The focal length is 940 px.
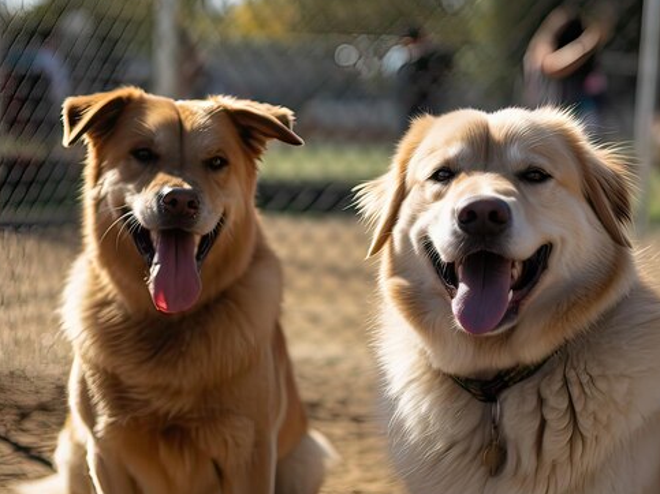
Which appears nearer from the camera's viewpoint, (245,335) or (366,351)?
(245,335)

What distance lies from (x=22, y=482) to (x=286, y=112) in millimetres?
1641

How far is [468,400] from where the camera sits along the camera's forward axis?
8.38ft

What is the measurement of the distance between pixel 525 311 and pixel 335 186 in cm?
965

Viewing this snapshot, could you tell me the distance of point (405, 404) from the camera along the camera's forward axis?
2.64 m

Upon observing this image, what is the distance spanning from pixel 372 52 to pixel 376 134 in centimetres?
453

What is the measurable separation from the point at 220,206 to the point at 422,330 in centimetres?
78

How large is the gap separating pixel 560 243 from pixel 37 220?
13.0ft

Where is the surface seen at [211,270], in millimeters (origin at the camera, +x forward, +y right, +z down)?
(3020, -384, 77)

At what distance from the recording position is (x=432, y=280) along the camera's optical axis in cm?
260

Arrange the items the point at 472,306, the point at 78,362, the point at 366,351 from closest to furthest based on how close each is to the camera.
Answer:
the point at 472,306 → the point at 78,362 → the point at 366,351

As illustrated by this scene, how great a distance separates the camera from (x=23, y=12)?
457 cm

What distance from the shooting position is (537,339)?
247cm

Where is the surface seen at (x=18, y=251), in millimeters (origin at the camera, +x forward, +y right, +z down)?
(4793, -1594, 24)

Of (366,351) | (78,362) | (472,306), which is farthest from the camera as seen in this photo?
(366,351)

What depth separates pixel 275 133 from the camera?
3.04 meters

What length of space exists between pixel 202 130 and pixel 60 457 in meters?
1.20

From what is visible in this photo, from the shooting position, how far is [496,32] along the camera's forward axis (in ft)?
40.1

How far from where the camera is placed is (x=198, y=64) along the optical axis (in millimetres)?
8740

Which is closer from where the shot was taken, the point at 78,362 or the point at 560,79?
the point at 78,362

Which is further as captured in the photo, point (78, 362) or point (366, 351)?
point (366, 351)

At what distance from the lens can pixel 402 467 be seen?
2.61 m

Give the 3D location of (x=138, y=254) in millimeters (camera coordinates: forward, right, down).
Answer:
(2993, -612, 24)
